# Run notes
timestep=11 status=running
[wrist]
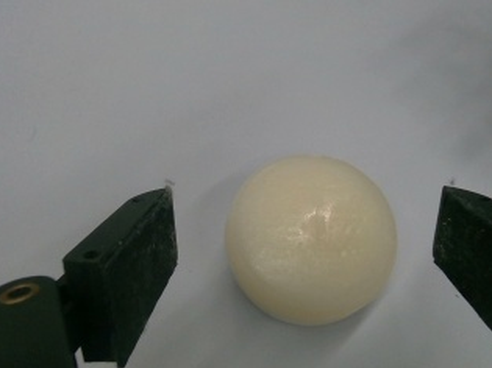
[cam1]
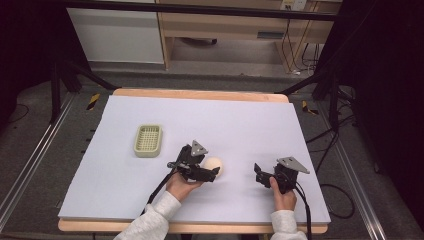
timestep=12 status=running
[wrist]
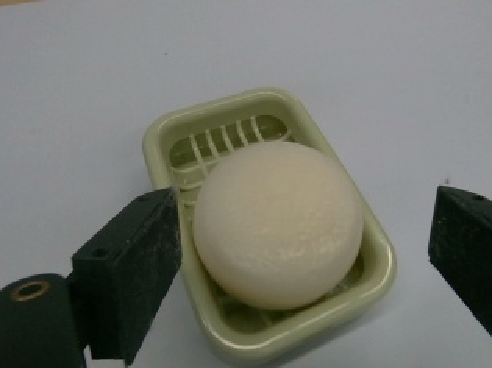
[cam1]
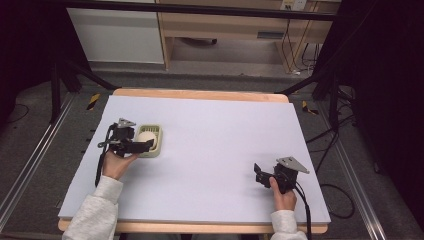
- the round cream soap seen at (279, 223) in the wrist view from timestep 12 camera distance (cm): 12.6
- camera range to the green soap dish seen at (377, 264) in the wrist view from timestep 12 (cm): 13.9
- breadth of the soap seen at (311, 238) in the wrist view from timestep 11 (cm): 6.5
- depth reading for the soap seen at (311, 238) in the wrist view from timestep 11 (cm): 12.0
